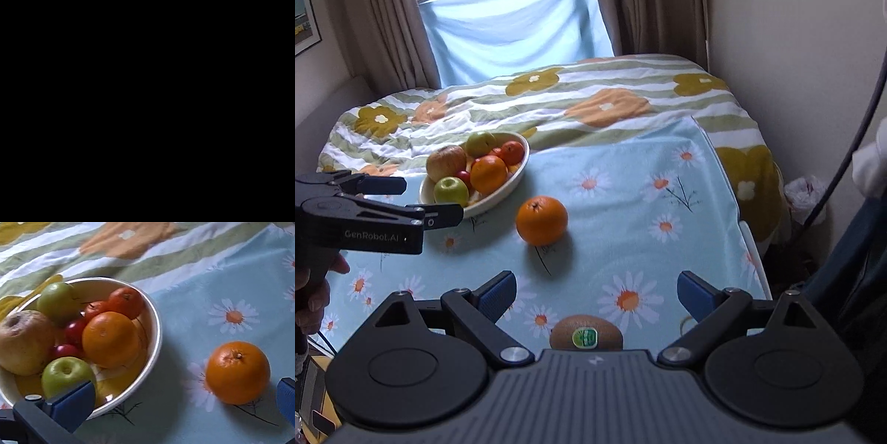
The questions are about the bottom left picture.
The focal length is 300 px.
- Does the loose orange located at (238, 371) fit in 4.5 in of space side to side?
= yep
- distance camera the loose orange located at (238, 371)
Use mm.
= 251
